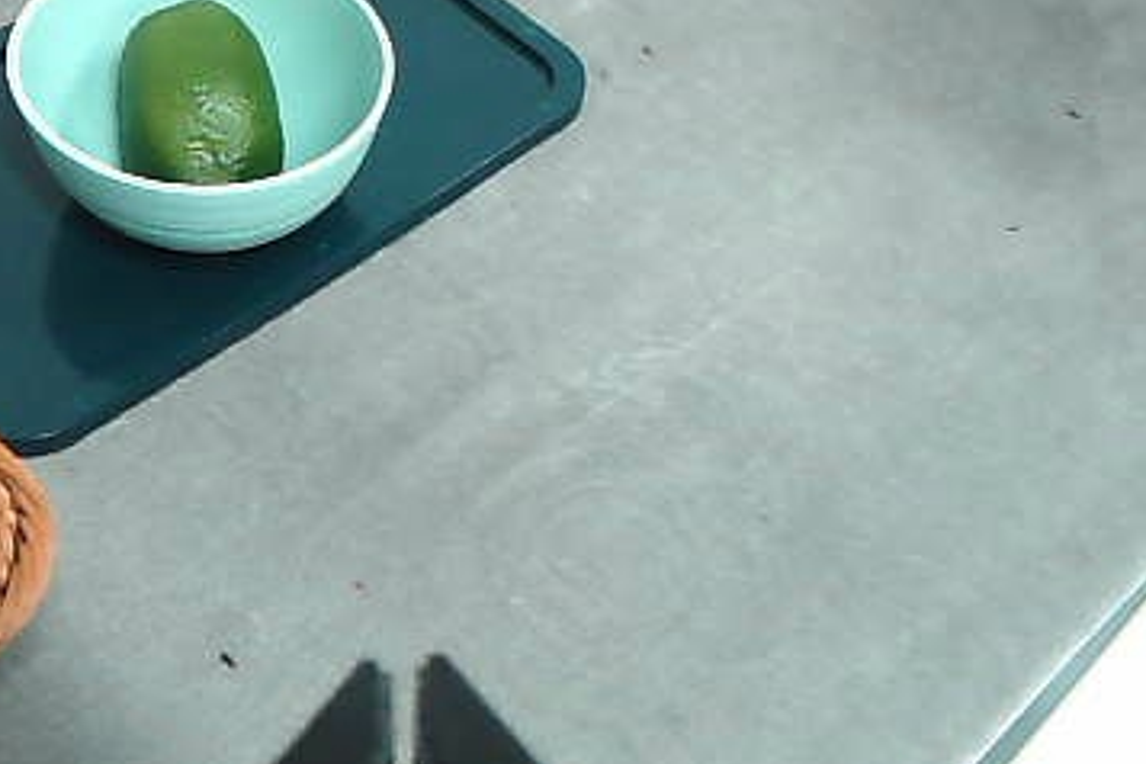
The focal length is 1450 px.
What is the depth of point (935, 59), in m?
0.575
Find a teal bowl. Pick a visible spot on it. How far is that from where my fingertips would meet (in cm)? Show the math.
Where the fingertips would meet: at (418, 701), depth: about 12.3 cm
Teal bowl: at (322, 36), depth: about 49.0 cm
Ahead = object depth - fingertip depth = 49.0 - 12.3 = 36.7 cm
Right of the fingertips: about -2.9 cm
Down from the fingertips: about -13.6 cm
Straight-line distance = sqrt(ahead^2 + right^2 + down^2) = sqrt(36.7^2 + (-2.9)^2 + (-13.6)^2) = 39.2 cm
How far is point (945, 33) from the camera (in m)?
0.583
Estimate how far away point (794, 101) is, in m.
0.554
